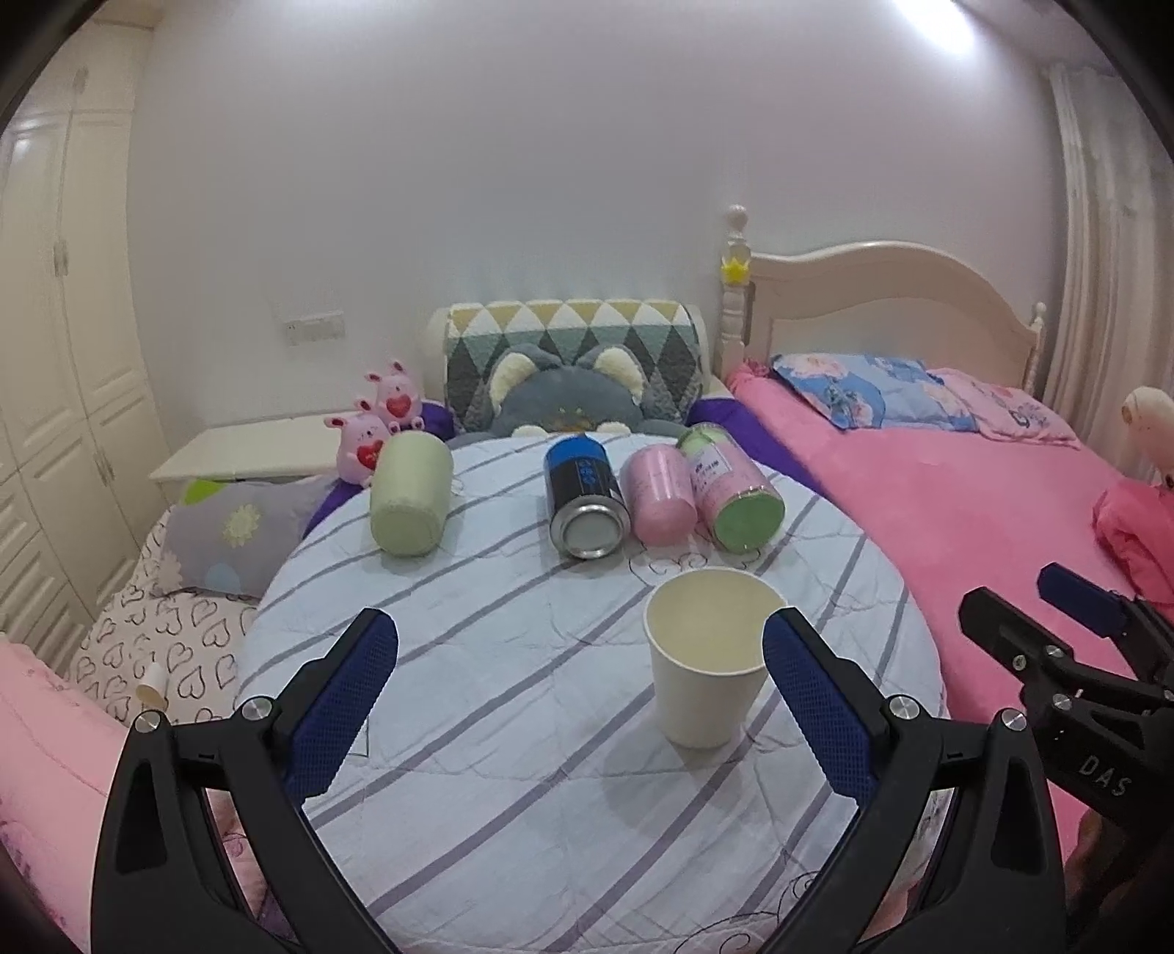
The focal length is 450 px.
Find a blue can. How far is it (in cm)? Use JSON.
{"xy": [585, 494], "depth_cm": 34.8}
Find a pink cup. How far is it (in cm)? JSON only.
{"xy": [658, 494], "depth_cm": 36.1}
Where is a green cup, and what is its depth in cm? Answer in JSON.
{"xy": [410, 501], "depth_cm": 34.6}
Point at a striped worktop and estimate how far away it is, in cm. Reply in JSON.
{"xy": [469, 734], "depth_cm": 22.4}
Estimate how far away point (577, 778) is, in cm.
20.2
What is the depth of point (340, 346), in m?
1.252
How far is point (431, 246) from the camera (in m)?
1.112
